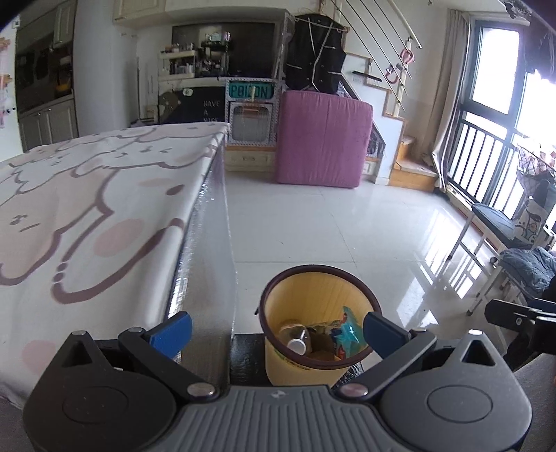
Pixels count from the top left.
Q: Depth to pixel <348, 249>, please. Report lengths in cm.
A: Approximately 147.8 centimeters
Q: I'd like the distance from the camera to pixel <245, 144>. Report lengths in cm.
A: Approximately 201.9 centimeters
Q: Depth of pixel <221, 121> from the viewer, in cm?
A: Approximately 190.2 centimeters
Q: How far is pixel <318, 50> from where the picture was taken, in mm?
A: Approximately 1484 millimeters
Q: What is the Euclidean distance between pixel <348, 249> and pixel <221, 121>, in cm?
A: Approximately 143.9 centimeters
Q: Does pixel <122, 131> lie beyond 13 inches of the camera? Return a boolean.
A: True
